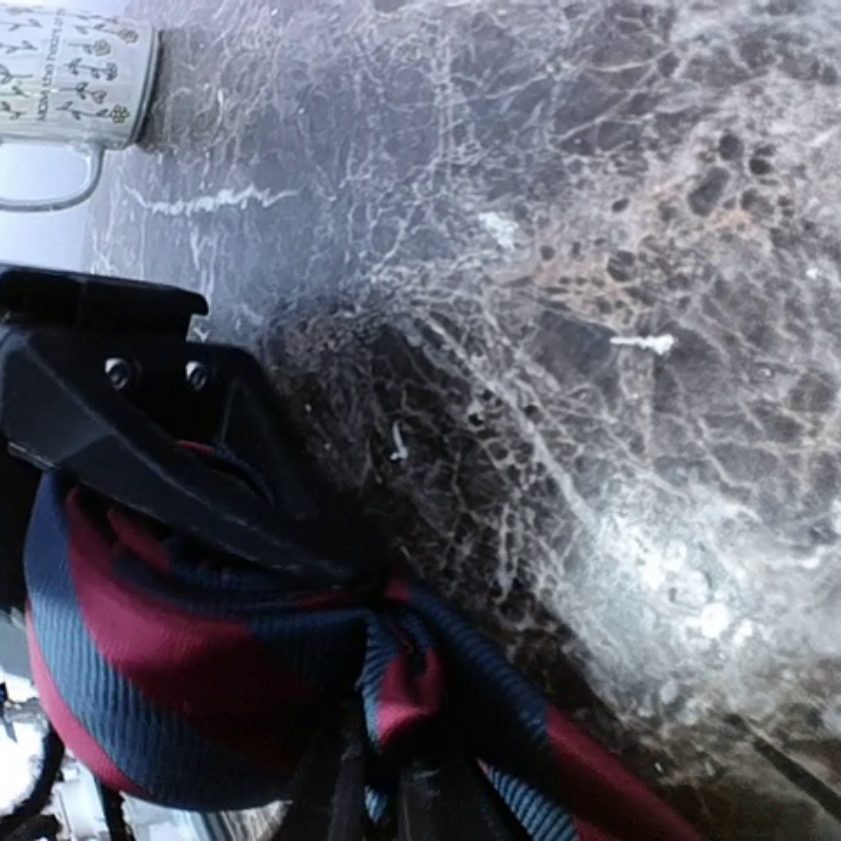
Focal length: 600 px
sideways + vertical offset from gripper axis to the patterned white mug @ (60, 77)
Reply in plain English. The alignment correction needed for the patterned white mug @ (60, 77) in the tool frame is 17.6 centimetres left and 14.5 centimetres up.
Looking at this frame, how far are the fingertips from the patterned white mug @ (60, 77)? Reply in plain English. Straight-line range from the fingertips to the patterned white mug @ (60, 77): 33.9 centimetres.
